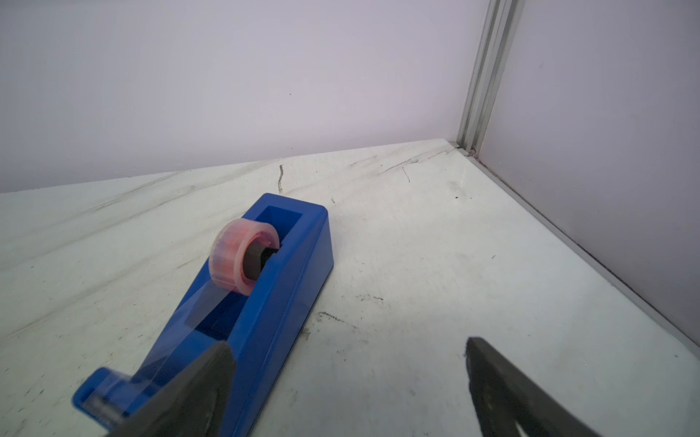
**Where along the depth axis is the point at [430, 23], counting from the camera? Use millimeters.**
348

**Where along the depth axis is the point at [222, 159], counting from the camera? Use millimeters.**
385

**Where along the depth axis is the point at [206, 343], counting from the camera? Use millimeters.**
125

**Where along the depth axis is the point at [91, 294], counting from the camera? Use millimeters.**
209

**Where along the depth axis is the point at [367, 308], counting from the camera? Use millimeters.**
194

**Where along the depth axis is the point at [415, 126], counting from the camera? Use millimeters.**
426

